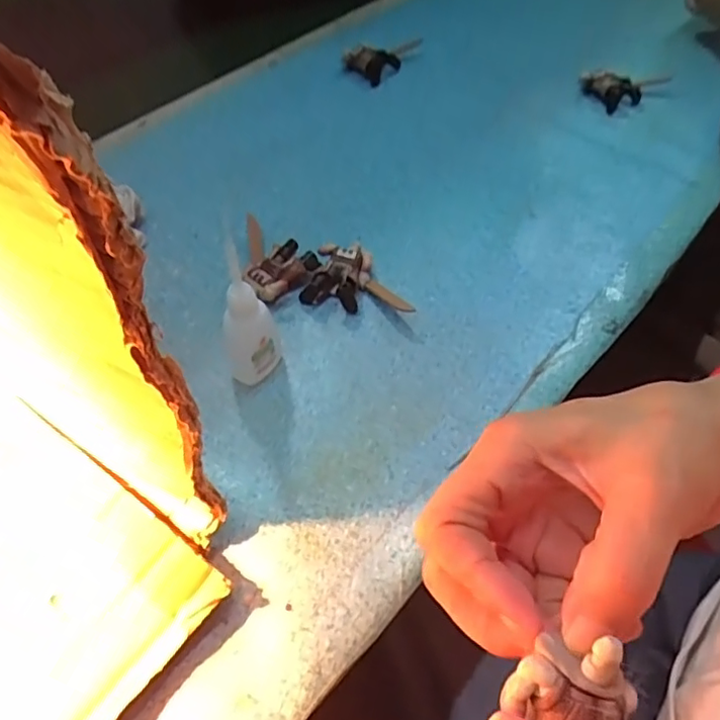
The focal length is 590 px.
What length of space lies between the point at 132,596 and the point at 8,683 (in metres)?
0.06

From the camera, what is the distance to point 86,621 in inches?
10.23

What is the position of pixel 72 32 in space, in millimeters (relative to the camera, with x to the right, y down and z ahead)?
(-392, -446, 807)

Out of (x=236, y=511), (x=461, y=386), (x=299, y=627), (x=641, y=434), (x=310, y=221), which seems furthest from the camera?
(x=310, y=221)

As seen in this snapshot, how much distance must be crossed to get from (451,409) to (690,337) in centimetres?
40.3

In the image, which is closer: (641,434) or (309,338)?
(641,434)

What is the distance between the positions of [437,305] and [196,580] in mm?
217

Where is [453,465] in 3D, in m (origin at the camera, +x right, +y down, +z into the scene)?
(0.050, 0.057, 0.318)

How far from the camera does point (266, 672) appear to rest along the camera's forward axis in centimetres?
25.6

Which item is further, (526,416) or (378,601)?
(378,601)

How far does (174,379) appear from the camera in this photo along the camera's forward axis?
0.669 ft

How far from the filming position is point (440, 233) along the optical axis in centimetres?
43.0

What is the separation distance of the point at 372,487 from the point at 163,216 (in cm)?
26.5

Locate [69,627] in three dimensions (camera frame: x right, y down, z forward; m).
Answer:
(-0.127, 0.117, 0.259)

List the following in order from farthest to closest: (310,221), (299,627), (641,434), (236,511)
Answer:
1. (310,221)
2. (236,511)
3. (299,627)
4. (641,434)

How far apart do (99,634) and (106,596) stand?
0.02 meters

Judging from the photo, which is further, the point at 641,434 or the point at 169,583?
the point at 169,583

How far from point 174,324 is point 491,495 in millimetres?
262

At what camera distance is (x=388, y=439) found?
12.91 inches

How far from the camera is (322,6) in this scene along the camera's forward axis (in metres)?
0.81

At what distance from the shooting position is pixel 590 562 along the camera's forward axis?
15.8cm

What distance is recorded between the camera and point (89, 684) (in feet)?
0.80

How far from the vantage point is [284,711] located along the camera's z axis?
248mm
